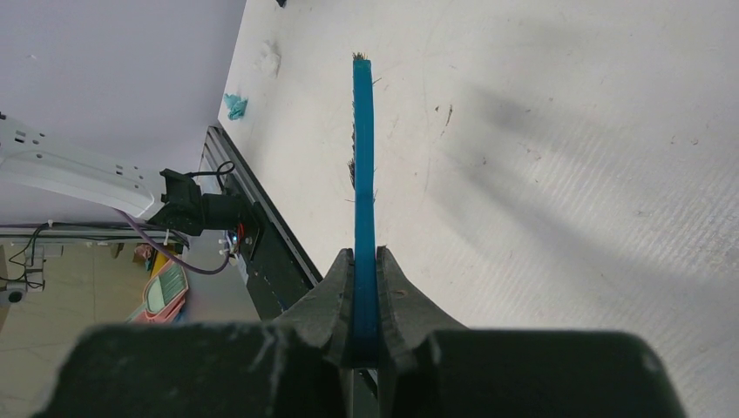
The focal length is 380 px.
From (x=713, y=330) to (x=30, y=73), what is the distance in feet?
3.104

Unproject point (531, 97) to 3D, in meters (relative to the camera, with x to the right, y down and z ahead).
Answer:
(0.113, -0.081, 0.262)

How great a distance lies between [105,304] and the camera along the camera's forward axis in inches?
108.84

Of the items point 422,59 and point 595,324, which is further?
point 422,59

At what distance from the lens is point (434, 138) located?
329 millimetres

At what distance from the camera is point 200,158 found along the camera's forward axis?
899 millimetres

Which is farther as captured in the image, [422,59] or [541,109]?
[422,59]

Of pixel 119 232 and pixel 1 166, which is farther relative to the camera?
pixel 119 232

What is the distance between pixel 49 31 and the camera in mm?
635

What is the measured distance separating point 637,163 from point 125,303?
11.159 feet

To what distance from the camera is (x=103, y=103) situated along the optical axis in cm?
73.4

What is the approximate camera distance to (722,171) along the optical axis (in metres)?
0.183

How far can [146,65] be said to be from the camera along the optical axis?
2.411 feet

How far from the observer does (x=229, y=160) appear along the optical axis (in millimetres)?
724

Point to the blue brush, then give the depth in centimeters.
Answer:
(363, 157), 12.2 centimeters

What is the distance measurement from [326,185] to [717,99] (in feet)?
1.164

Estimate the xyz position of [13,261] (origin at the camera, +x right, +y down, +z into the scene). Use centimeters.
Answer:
(-77.3, 10.7, 80.8)

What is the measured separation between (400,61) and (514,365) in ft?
1.232
